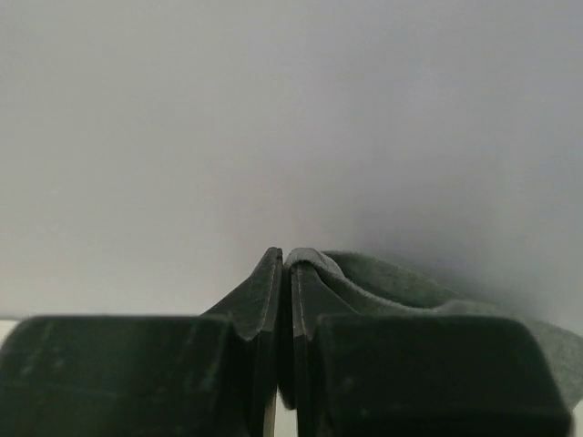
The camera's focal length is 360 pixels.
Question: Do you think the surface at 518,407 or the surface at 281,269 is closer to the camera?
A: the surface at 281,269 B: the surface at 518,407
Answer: B: the surface at 518,407

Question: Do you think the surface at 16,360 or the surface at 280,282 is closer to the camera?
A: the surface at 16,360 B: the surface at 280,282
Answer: A: the surface at 16,360

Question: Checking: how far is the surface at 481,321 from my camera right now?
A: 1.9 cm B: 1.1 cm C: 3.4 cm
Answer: C: 3.4 cm

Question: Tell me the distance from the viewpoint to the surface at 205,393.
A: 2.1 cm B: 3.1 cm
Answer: B: 3.1 cm

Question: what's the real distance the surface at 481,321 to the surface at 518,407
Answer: 0.8 cm

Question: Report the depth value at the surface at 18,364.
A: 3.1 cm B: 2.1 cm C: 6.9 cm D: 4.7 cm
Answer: A: 3.1 cm

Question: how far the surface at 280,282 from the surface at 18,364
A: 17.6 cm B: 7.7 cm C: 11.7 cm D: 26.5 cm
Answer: B: 7.7 cm

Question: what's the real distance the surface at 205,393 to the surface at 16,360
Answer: 1.7 cm

